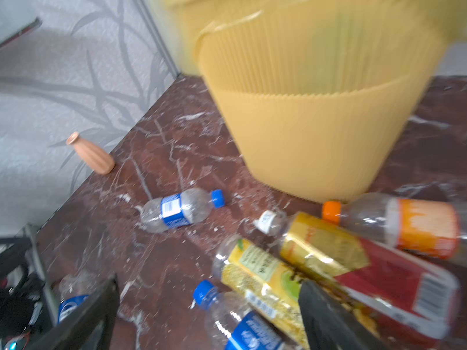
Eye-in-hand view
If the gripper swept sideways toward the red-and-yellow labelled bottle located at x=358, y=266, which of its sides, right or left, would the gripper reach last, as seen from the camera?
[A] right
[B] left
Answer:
A
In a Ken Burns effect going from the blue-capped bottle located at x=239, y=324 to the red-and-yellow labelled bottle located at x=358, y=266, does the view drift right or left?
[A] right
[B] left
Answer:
A
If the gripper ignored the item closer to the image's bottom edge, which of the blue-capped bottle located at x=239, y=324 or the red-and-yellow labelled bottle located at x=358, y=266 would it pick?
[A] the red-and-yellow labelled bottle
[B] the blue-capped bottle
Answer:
A
